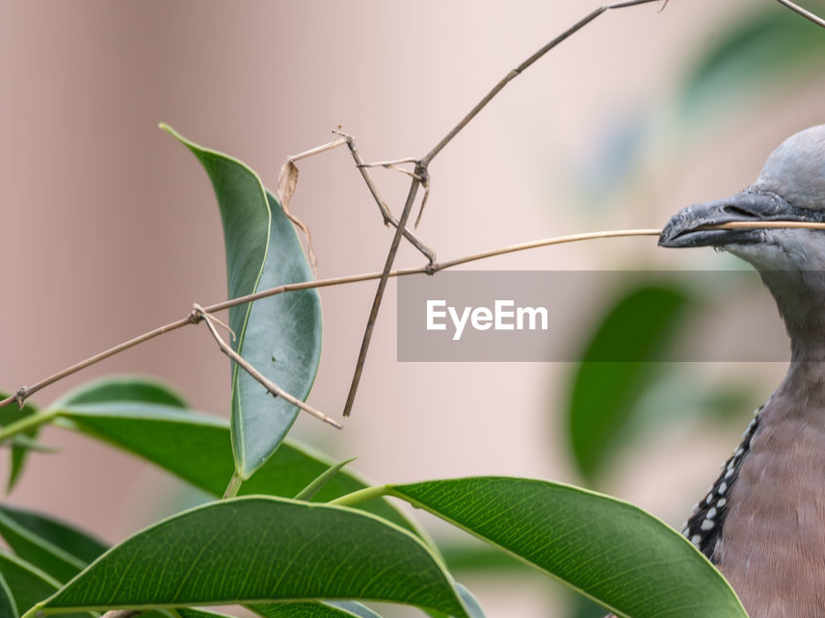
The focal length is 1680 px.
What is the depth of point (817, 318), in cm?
35.6
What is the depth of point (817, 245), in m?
0.352
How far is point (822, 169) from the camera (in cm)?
34.8
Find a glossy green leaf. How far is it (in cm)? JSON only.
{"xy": [261, 559], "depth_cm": 24.8}
